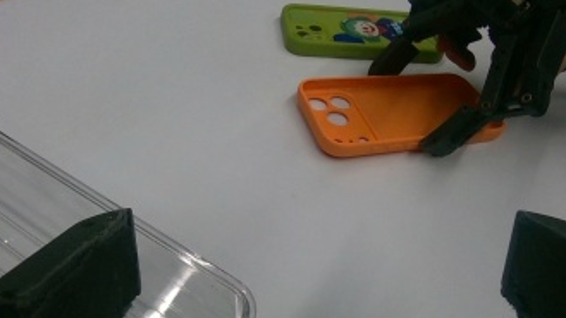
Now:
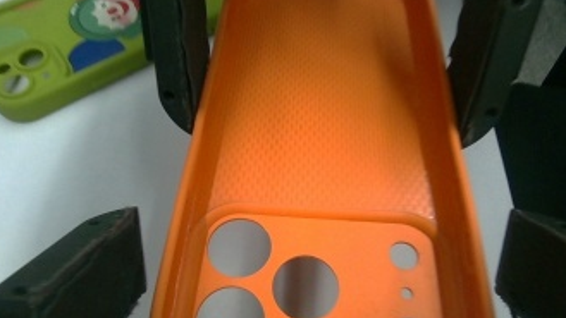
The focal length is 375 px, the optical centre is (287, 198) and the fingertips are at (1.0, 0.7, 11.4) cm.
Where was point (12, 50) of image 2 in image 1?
[308, 22]
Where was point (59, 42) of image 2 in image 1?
[331, 28]
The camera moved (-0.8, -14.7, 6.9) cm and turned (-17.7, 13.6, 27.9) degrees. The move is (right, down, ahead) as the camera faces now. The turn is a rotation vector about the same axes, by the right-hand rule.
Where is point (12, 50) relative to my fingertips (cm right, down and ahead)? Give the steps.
In image 1: (308, 22)
Lens distortion: small
With the camera's turn undone = (308, 22) rotated by (17.7, -13.6, -27.9) degrees = (71, -120)
Parallax in y = -120 - 50 = -170 px
Pixels from centre = -120 - 198 = -318 px
Depth = (focal length * move down - pixels from centre * move ahead) / parallax = (375 * (-14.7) - (-318) * 6.9) / (-170) = (-5512.5 - (-2194.2)) / (-170) = -3318.3 / (-170) = 19.5 cm
Right of the camera: about -14.5 cm
Down from the camera: about -7.8 cm
From the fingertips = (right, down, depth) - fingertips = (-14.5, -7.8, 19.5) - (1.0, 0.7, 11.4) = (-15.5, -8.5, 8.1) cm
Between the fingers? no
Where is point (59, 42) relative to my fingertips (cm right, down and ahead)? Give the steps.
In image 1: (331, 28)
Lens distortion: small
With the camera's turn undone = (331, 28) rotated by (17.7, -13.6, -27.9) degrees = (104, -122)
Parallax in y = -122 - 42 = -164 px
Pixels from centre = -122 - 198 = -320 px
Depth = (focal length * move down - pixels from centre * move ahead) / parallax = (375 * (-14.7) - (-320) * 6.9) / (-164) = (-5512.5 - (-2208)) / (-164) = -3304.5 / (-164) = 20.1 cm
Right of the camera: about -12.4 cm
Down from the camera: about -8.5 cm
From the fingertips = (right, down, depth) - fingertips = (-12.4, -8.5, 20.1) - (1.0, 0.7, 11.4) = (-13.4, -9.2, 8.7) cm
Between the fingers? no
